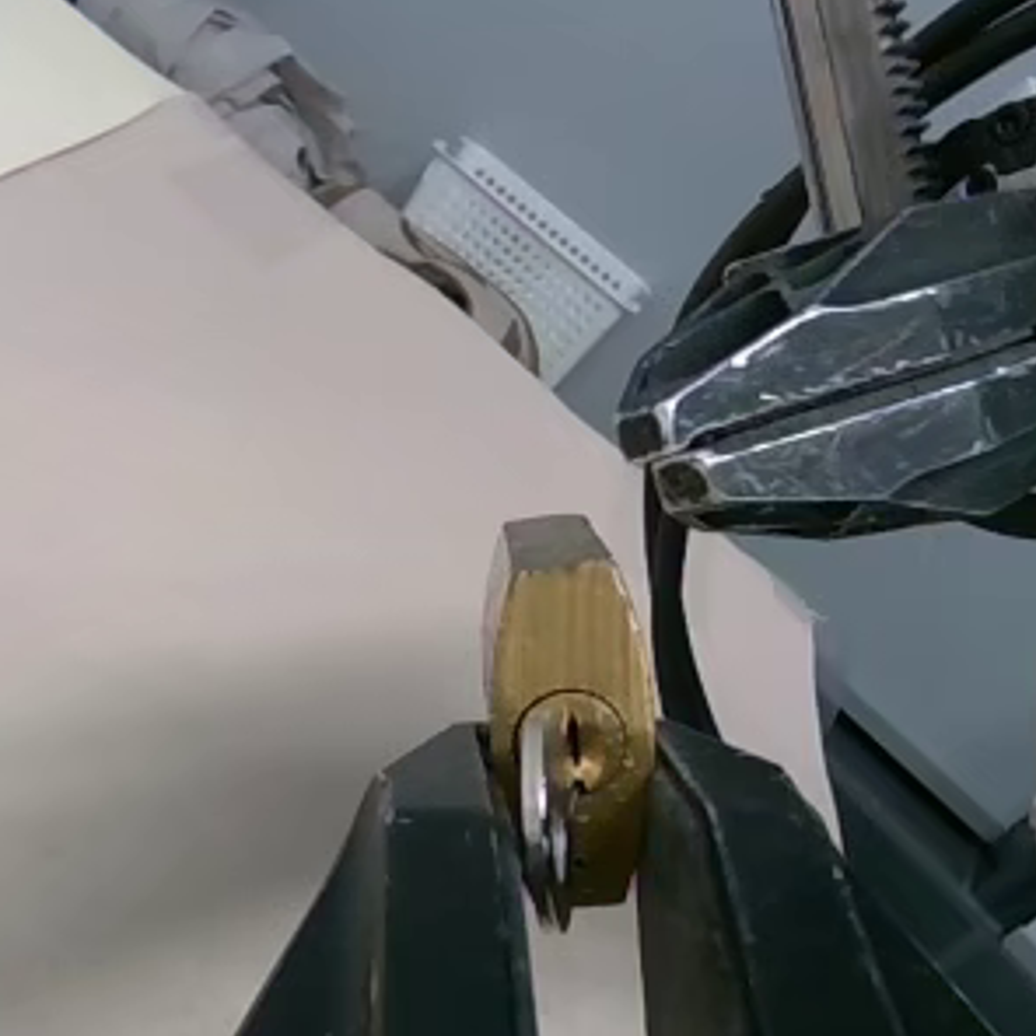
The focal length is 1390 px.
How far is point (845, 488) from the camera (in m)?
0.13
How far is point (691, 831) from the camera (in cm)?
8.2
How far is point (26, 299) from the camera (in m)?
0.42
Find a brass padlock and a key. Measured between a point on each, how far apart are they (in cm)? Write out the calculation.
Brass padlock: pixel (568, 691), depth ≈ 9.5 cm
Key: pixel (540, 813), depth ≈ 9.1 cm
Offset across the image ≈ 0.8 cm
Depth offset = 9.5 - 9.1 = 0.4 cm
Straight-line distance = √(offset across the image² + depth offset²) = √(0.8² + 0.4²) = 0.9 cm
